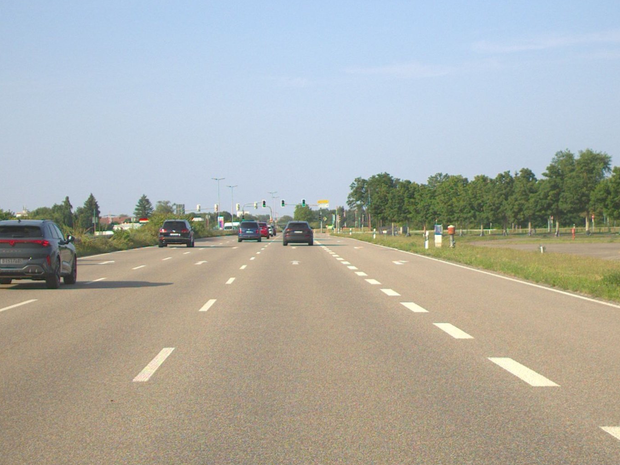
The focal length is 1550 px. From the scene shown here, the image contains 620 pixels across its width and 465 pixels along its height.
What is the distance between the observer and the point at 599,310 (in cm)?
2709

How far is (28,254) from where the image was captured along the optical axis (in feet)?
111

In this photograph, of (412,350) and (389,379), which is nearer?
(389,379)

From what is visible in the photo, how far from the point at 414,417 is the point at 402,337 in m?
8.47

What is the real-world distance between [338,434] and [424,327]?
11730mm

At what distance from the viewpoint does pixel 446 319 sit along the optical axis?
24508 millimetres

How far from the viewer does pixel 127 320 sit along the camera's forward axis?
2439 cm

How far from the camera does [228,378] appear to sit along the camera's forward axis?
15.3 metres

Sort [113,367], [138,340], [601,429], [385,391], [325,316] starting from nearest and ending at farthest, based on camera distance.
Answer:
[601,429]
[385,391]
[113,367]
[138,340]
[325,316]

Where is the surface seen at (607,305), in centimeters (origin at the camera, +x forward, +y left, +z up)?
(2883, -555, -134)

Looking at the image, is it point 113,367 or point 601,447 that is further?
point 113,367

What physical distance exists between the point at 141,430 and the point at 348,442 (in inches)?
65.6

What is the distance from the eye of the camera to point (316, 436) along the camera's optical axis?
11237mm

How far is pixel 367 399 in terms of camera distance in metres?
13.5

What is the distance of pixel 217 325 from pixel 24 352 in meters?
4.98

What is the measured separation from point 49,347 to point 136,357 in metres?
1.79

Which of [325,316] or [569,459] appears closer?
[569,459]

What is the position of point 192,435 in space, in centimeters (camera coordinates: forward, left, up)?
(1127, 85, -146)

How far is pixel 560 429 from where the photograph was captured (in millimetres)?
11608

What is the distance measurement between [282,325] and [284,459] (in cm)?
1335

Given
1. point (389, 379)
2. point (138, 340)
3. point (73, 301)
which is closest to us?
point (389, 379)

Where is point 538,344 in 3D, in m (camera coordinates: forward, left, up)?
(19.70, -2.91, -1.41)

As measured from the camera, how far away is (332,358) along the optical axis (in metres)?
17.7
